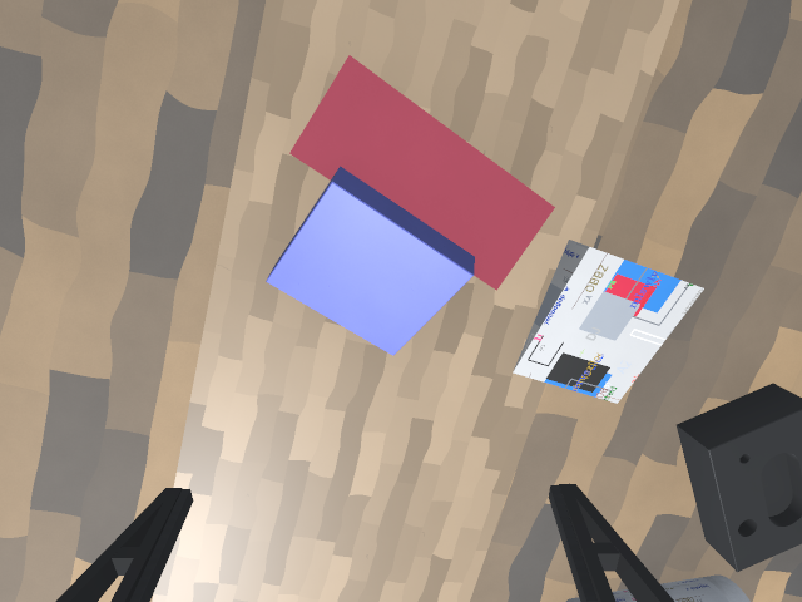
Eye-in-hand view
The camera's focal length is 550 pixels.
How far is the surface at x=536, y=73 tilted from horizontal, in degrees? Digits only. 0
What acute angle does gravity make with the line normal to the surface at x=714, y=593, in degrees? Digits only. 88
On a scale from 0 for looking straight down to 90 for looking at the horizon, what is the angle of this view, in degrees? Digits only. 18
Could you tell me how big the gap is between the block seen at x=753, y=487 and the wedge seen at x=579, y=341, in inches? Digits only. 2
